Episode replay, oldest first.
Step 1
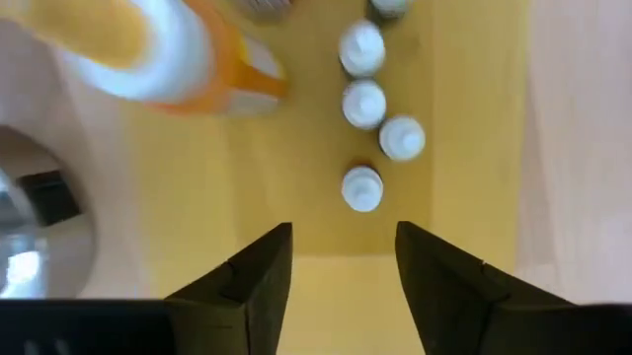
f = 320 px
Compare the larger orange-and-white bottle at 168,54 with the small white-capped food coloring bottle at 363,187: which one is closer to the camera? the larger orange-and-white bottle
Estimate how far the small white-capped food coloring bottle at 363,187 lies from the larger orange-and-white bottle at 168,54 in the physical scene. 103 millimetres
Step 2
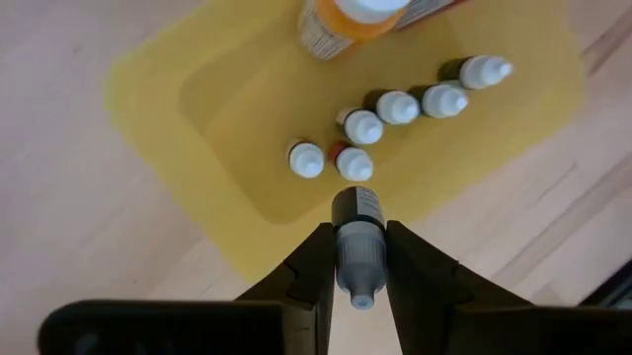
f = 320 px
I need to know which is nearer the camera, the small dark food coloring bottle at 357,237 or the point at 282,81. the small dark food coloring bottle at 357,237
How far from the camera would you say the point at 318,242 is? 87 millimetres
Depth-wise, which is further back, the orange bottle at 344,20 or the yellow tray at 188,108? the yellow tray
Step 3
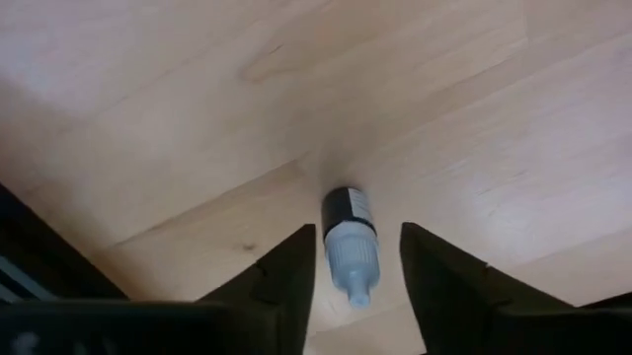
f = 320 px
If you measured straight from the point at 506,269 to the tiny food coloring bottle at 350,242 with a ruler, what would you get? 101 millimetres
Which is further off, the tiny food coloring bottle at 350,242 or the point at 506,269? the point at 506,269
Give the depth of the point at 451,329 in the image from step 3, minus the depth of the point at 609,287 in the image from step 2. -213 millimetres
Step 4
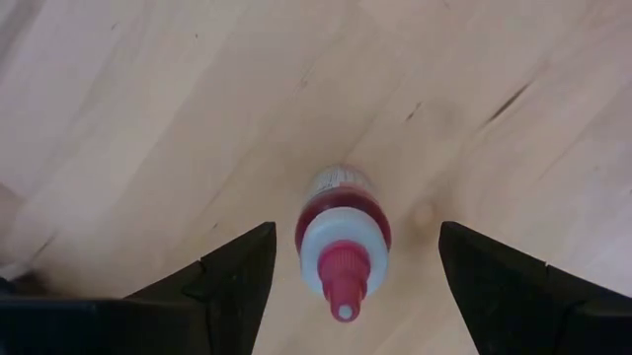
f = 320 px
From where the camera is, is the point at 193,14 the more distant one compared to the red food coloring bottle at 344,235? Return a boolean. true
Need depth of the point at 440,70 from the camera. 182 millimetres
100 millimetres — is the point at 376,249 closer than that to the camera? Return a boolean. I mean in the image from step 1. false
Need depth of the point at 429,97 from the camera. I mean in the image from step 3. 114 millimetres
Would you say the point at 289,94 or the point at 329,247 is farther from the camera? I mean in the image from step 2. the point at 289,94
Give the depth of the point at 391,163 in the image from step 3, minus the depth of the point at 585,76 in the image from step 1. -38 millimetres
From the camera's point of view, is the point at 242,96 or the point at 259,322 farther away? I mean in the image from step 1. the point at 242,96
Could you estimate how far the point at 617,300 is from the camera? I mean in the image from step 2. 287 millimetres
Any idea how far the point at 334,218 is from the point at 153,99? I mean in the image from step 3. 75 millimetres
